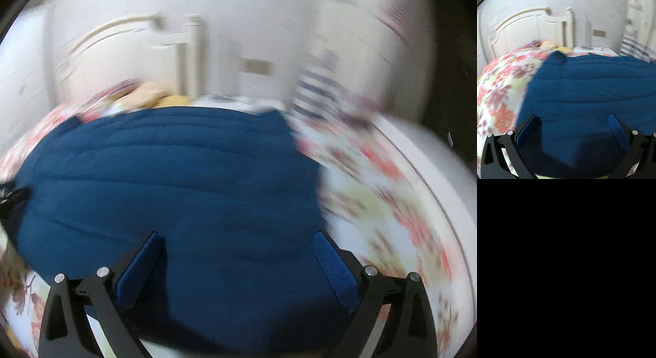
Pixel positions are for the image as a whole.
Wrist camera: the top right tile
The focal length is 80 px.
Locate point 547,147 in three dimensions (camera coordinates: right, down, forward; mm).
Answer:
(-23, 69, 82)

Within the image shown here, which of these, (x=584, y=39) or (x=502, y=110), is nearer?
(x=502, y=110)

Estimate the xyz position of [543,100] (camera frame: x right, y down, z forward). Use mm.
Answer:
(-37, 17, 128)

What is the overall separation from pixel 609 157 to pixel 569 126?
65 millimetres

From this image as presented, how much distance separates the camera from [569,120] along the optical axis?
10.5cm

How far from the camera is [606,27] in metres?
0.798

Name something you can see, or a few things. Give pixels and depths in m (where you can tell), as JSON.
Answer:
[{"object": "floral bedspread", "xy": [496, 85]}, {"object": "striped curtain", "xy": [641, 41]}, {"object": "white headboard", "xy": [528, 27], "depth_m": 0.862}, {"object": "dark blue quilted coat", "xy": [593, 89], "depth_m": 0.131}, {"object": "white nightstand", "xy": [594, 49], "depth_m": 0.903}]

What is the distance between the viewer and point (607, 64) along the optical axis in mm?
169

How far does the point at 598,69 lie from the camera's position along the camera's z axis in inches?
6.29

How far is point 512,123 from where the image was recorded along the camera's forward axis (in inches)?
6.02

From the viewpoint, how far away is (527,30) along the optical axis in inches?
34.82

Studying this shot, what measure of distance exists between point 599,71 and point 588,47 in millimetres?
987

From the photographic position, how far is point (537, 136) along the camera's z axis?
0.093 m

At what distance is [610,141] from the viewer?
0.079 m

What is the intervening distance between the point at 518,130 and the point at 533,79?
113 mm

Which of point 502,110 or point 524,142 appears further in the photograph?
point 502,110

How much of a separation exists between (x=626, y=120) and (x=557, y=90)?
117 mm
